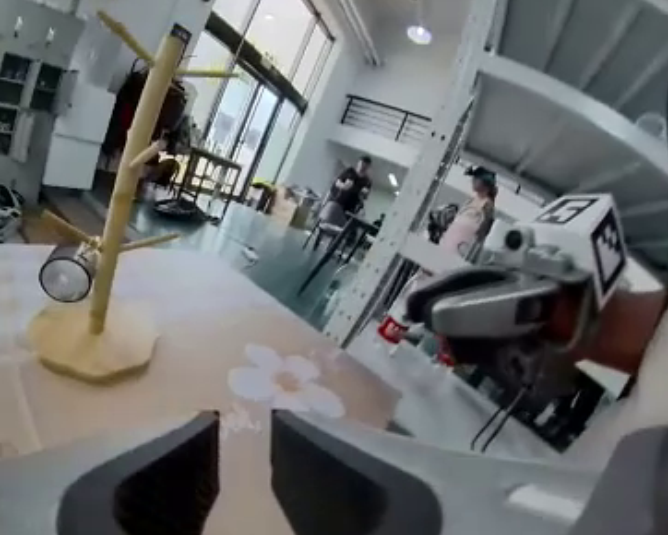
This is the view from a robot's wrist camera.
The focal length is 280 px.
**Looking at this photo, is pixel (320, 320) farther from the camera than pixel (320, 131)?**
No

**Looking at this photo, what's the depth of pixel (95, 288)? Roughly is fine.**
Approximately 0.2 m

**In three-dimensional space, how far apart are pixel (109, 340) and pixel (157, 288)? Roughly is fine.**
Approximately 0.2 m

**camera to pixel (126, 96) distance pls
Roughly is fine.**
Approximately 2.2 m

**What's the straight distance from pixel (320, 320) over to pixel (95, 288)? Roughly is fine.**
Approximately 1.8 m

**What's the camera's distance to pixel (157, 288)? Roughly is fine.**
Approximately 0.4 m

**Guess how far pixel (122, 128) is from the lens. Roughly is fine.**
Approximately 2.3 m

